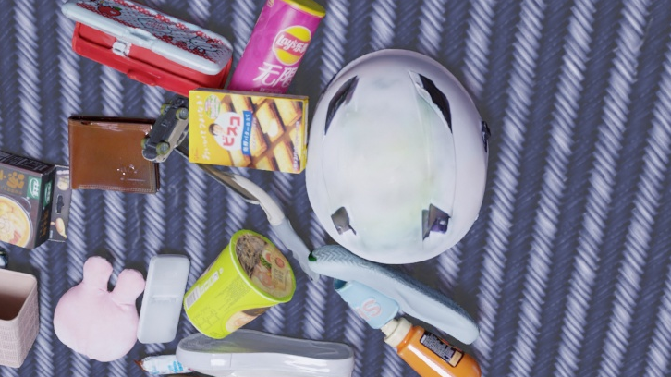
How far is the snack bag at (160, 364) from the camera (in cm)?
120.6
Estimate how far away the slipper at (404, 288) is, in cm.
108.1
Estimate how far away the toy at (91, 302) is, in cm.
118.1
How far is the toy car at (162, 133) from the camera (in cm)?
106.5
